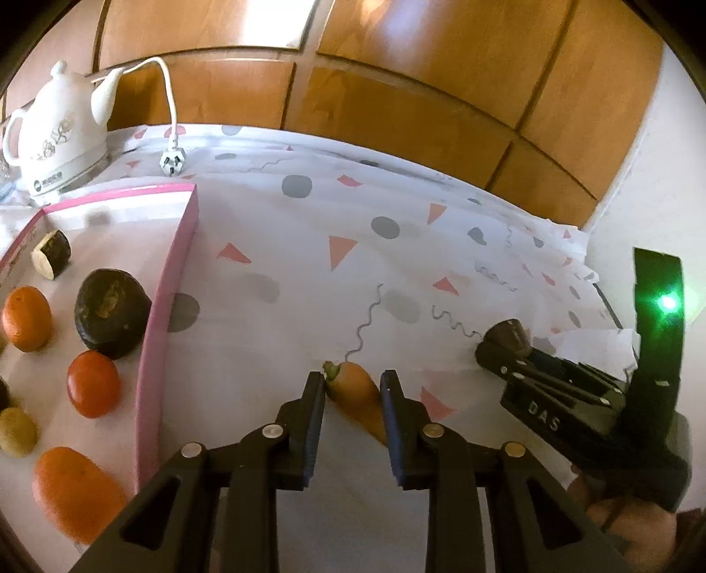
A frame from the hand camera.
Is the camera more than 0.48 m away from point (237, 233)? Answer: No
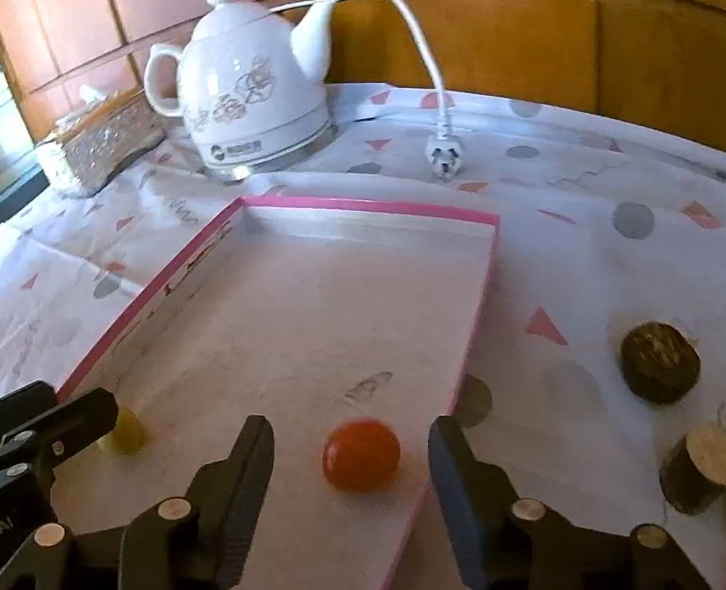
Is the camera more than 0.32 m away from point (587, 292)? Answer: No
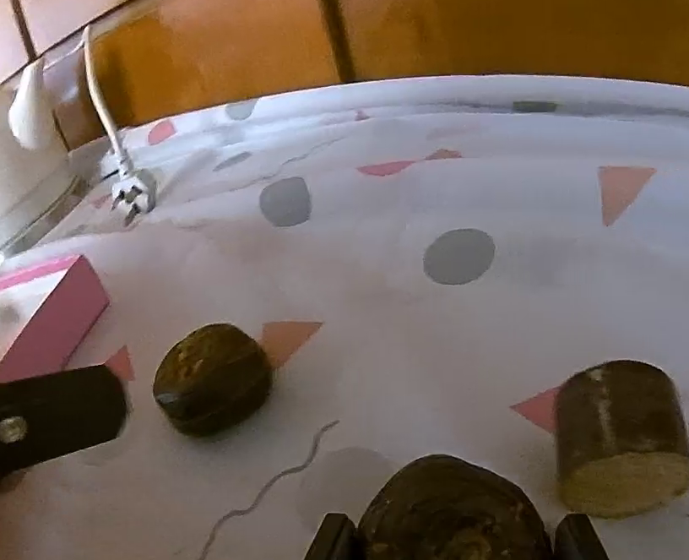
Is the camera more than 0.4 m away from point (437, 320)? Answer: No
